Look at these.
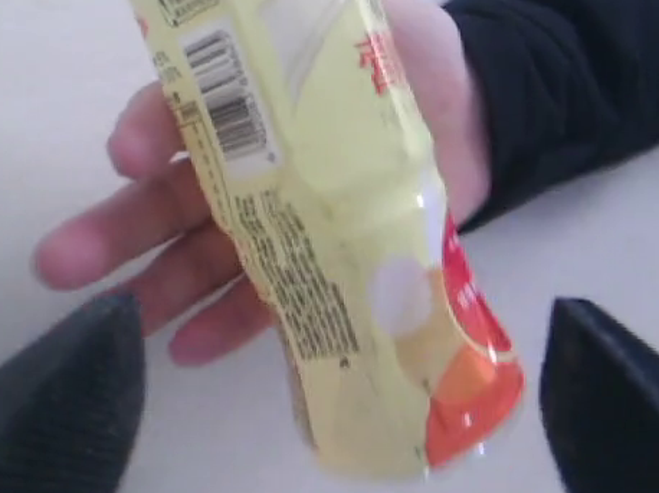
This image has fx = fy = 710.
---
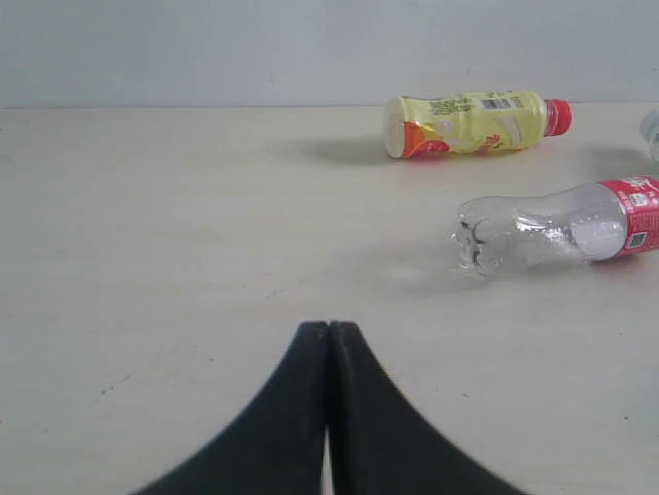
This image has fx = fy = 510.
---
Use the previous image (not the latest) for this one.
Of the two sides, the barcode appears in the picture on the left.
